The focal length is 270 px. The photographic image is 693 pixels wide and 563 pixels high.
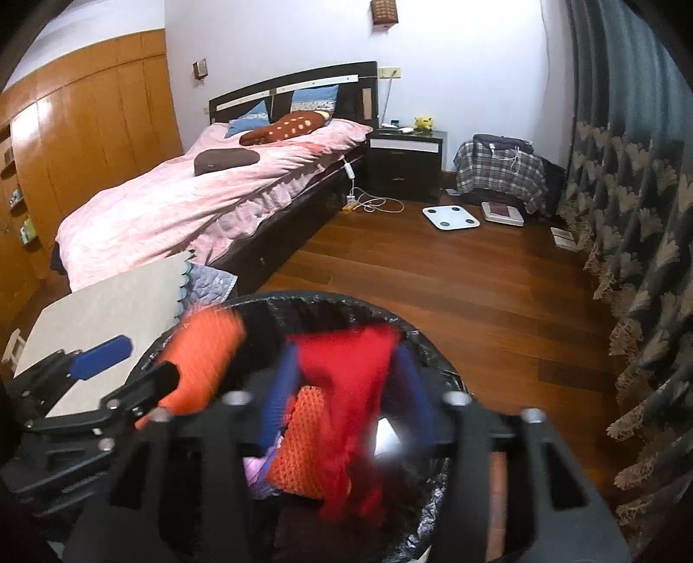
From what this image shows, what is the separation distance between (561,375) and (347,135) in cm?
171.3

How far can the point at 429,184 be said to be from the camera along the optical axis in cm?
157.2

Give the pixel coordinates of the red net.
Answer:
(351, 398)

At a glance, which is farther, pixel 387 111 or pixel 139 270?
pixel 387 111

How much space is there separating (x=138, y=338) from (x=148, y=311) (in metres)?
0.06

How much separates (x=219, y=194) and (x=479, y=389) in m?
1.09

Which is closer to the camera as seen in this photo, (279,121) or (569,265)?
(569,265)

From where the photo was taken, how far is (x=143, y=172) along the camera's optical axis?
2345 mm

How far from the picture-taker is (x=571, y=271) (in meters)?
1.02

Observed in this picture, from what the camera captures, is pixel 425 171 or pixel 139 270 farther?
pixel 425 171

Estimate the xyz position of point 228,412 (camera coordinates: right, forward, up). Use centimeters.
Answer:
(-3.9, 7.3, -4.2)

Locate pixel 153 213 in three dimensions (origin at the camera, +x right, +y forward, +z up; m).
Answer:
(-0.639, 0.683, 0.232)

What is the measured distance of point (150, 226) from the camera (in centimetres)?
65.8

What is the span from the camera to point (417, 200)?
5.509ft

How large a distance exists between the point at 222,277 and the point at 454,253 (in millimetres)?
1051

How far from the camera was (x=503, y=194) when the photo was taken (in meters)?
1.48

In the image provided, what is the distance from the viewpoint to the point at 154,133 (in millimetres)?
2272

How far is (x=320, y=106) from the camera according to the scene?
5.308 feet
